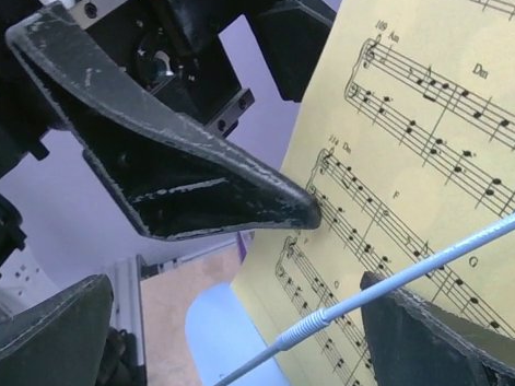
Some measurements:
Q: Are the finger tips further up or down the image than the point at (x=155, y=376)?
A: up
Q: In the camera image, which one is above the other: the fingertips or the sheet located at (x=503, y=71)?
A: the sheet located at (x=503, y=71)
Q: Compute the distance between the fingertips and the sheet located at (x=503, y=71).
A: 10.2 cm
